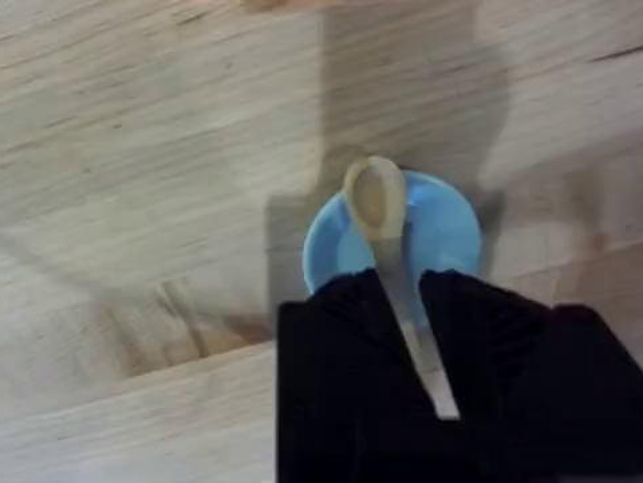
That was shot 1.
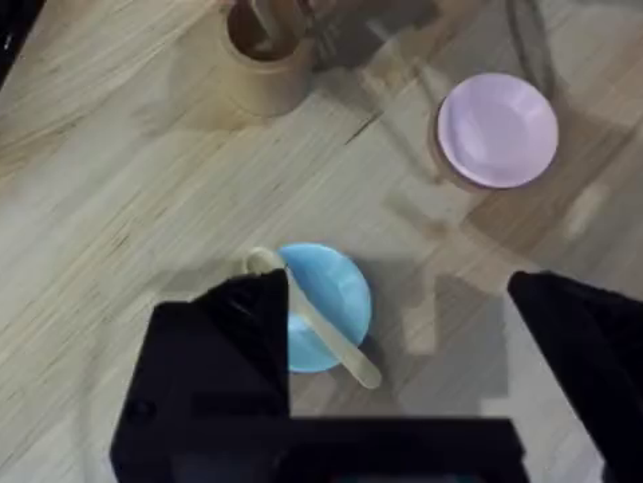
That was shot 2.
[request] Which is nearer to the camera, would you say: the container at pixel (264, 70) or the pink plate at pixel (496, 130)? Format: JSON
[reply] {"answer": "container"}
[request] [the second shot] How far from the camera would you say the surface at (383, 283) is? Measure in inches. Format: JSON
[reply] {"answer_in": 12.5}
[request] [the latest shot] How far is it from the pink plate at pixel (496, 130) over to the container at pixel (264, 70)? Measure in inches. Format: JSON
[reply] {"answer_in": 6.4}
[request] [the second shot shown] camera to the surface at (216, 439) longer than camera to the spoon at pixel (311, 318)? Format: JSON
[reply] {"answer": false}
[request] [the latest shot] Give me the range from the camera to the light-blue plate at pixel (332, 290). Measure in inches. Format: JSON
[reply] {"answer_in": 12.1}
